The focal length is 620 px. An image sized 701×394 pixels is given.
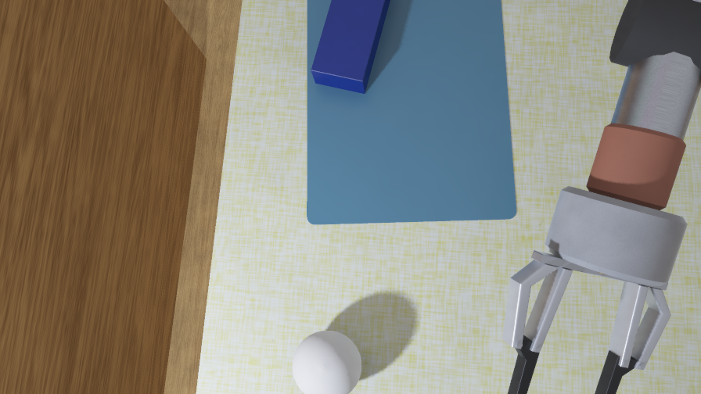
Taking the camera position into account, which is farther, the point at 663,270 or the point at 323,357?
the point at 323,357

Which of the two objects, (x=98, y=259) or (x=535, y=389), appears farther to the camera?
(x=98, y=259)

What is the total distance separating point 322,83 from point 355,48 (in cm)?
5.6

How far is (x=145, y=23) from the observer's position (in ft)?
4.04

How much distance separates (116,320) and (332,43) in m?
0.78

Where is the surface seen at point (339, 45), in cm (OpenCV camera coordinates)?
(-1.1, -16.2, 66.0)

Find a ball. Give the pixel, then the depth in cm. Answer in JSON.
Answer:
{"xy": [326, 363], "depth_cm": 56.2}

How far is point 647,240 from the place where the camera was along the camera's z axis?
15.31 inches

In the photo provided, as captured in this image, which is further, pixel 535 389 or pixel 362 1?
pixel 362 1

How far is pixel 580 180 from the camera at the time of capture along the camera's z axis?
0.64m

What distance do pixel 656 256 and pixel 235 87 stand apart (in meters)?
0.48

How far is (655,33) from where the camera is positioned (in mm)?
392

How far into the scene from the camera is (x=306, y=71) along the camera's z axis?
2.287 ft

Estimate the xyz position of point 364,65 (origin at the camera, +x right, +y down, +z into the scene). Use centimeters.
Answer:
(1.4, -13.9, 65.3)

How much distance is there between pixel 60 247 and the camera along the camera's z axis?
97.4cm

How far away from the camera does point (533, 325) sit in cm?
42.8

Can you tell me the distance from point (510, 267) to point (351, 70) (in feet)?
0.86

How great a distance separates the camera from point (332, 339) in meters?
0.58
